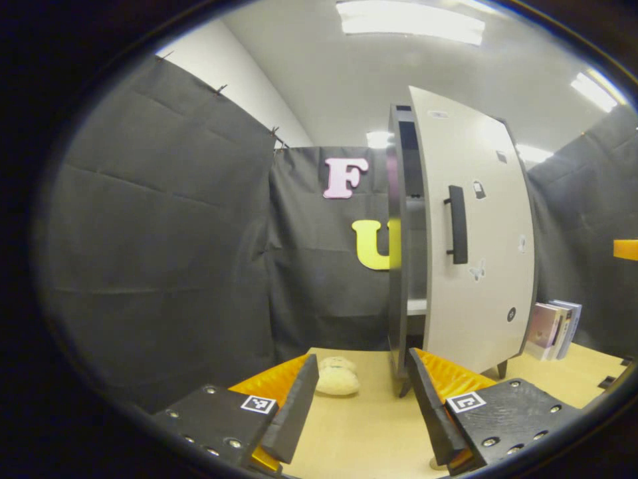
> camera to point [355, 265] distance pls
Somewhere near 1.161 m.
> How far away does point [266, 273] sit from the point where this was shot?
1.167 m from the camera.
> Say the depth of the pale soft toy at [338, 377].
It's 0.520 m away.
